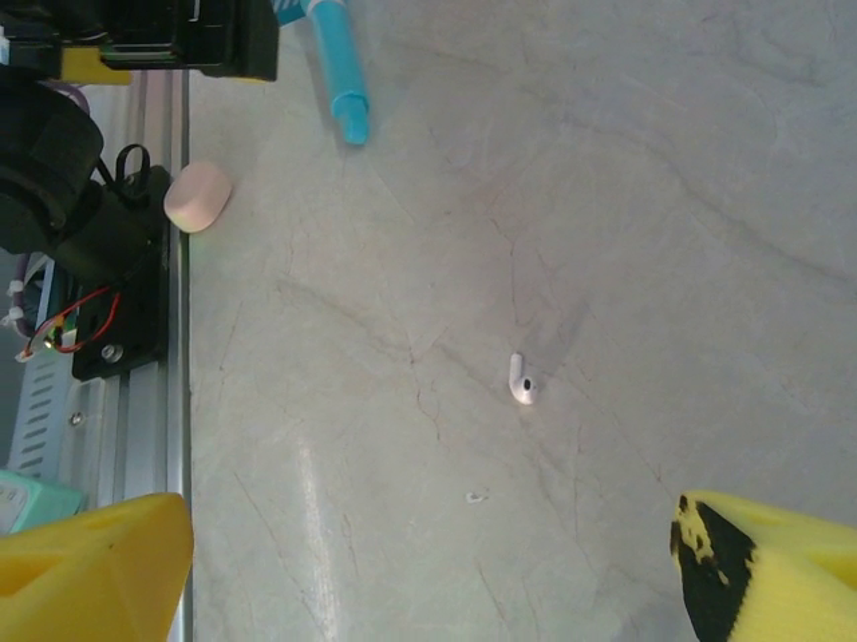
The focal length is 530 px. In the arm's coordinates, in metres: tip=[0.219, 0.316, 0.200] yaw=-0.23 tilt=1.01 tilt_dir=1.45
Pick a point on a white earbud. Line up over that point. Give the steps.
White earbud: at (522, 381)
Going straight down, the gripper lands at: (500, 592)
Offset right in the image ≈ 0.020 m
Offset up in the image ≈ 0.101 m
Image right, in the arm's axes = (cos(yaw), sin(yaw)) = (cos(-0.23), sin(-0.23)) = (0.974, -0.228)
Image up, in the arm's axes = (-sin(yaw), cos(yaw)) = (0.228, 0.974)
Move = offset right * image right + offset up * image up = 0.020 * (0.974, -0.228) + 0.101 * (0.228, 0.974) = (0.043, 0.094) m
New position = tip + move = (0.219, 0.316) + (0.043, 0.094) = (0.262, 0.410) m
Length of the move = sqrt(0.043^2 + 0.094^2) = 0.103 m
Lined up before moving (within 0.02 m)? 0.103 >= 0.02, so no
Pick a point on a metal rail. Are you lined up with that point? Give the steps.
Metal rail: at (176, 401)
Going straight down, the gripper lands at: (500, 592)
Offset right in the image ≈ -0.206 m
Offset up in the image ≈ 0.117 m
Image right, in the arm's axes = (cos(yaw), sin(yaw)) = (cos(-0.23), sin(-0.23)) = (0.974, -0.228)
Image up, in the arm's axes = (-sin(yaw), cos(yaw)) = (0.228, 0.974)
Move = offset right * image right + offset up * image up = -0.206 * (0.974, -0.228) + 0.117 * (0.228, 0.974) = (-0.174, 0.161) m
New position = tip + move = (0.219, 0.316) + (-0.174, 0.161) = (0.045, 0.477) m
Length of the move = sqrt((-0.174)^2 + 0.161^2) = 0.237 m
Lined up (within 0.02 m)? 0.237 >= 0.02, so no
